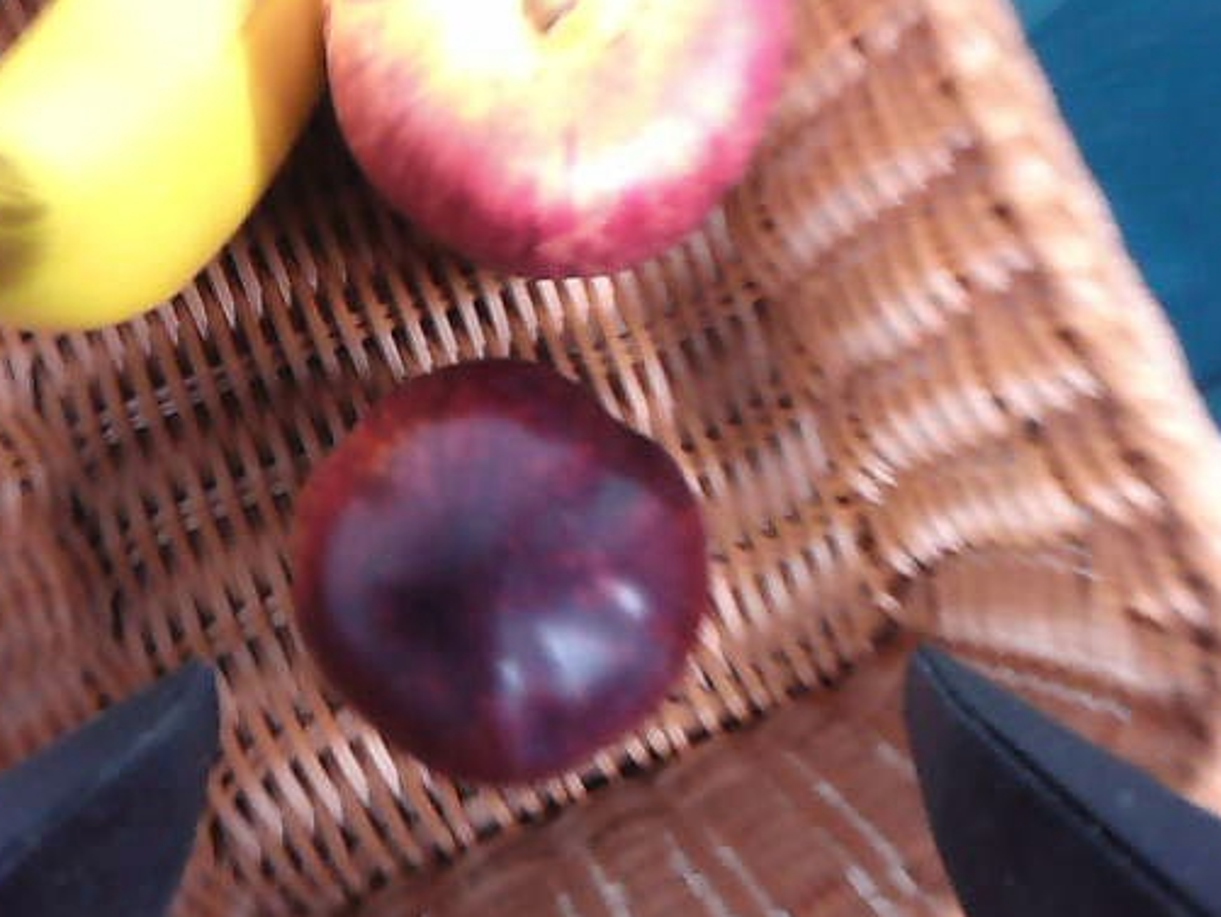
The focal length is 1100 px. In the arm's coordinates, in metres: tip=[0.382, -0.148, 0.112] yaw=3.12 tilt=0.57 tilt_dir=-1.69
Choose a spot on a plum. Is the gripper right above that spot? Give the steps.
Plum: at (497, 567)
Going straight down, the gripper lands at: (566, 681)
Gap right in the image ≈ -0.009 m
Gap up in the image ≈ 0.014 m
Image right, in the arm's axes = (cos(yaw), sin(yaw)) = (cos(3.12), sin(3.12)) = (-1.000, 0.022)
Image up, in the arm's axes = (-sin(yaw), cos(yaw)) = (-0.022, -1.000)
Move = gap right × image right + gap up × image up = -0.009 × (-1.000, 0.022) + 0.014 × (-0.022, -1.000) = (0.009, -0.014) m
Target = tip + move = (0.382, -0.148) + (0.009, -0.014) = (0.391, -0.162) m
Distance to move = √(0.009² + (-0.014)²) = 0.017 m
Lined up (within 0.02 m)? 0.017 < 0.02, so yes
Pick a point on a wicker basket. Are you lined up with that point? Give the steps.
Wicker basket: at (1034, 392)
Going straight down, the gripper lands at: (566, 681)
Gap right in the image ≈ 0.073 m
Gap up in the image ≈ 0.043 m
Image right, in the arm's axes = (cos(yaw), sin(yaw)) = (cos(3.12), sin(3.12)) = (-1.000, 0.022)
Image up, in the arm's axes = (-sin(yaw), cos(yaw)) = (-0.022, -1.000)
Move = gap right × image right + gap up × image up = 0.073 × (-1.000, 0.022) + 0.043 × (-0.022, -1.000) = (-0.074, -0.041) m
Target = tip + move = (0.382, -0.148) + (-0.074, -0.041) = (0.308, -0.189) m
Distance to move = √((-0.074)² + (-0.041)²) = 0.085 m
Lined up (within 0.02 m)? 0.085 ≥ 0.02, so no
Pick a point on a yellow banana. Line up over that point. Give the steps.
Yellow banana: at (110, 105)
Going straight down, the gripper lands at: (566, 681)
Gap right in the image ≈ -0.060 m
Gap up in the image ≈ 0.074 m
Image right, in the arm's axes = (cos(yaw), sin(yaw)) = (cos(3.12), sin(3.12)) = (-1.000, 0.022)
Image up, in the arm's axes = (-sin(yaw), cos(yaw)) = (-0.022, -1.000)
Move = gap right × image right + gap up × image up = -0.060 × (-1.000, 0.022) + 0.074 × (-0.022, -1.000) = (0.058, -0.075) m
Target = tip + move = (0.382, -0.148) + (0.058, -0.075) = (0.440, -0.223) m
Distance to move = √(0.058² + (-0.075)²) = 0.095 m
Lined up before moving (within 0.02 m)? 0.095 ≥ 0.02, so no
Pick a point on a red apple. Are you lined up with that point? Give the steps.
Red apple: at (553, 40)
Going straight down, the gripper lands at: (566, 681)
Gap right in the image ≈ -0.002 m
Gap up in the image ≈ 0.084 m
Image right, in the arm's axes = (cos(yaw), sin(yaw)) = (cos(3.12), sin(3.12)) = (-1.000, 0.022)
Image up, in the arm's axes = (-sin(yaw), cos(yaw)) = (-0.022, -1.000)
Move = gap right × image right + gap up × image up = -0.002 × (-1.000, 0.022) + 0.084 × (-0.022, -1.000) = (0.000, -0.084) m
Target = tip + move = (0.382, -0.148) + (0.000, -0.084) = (0.382, -0.232) m
Distance to move = √(0.000² + (-0.084)²) = 0.084 m
Lined up (within 0.02 m)? 0.084 ≥ 0.02, so no
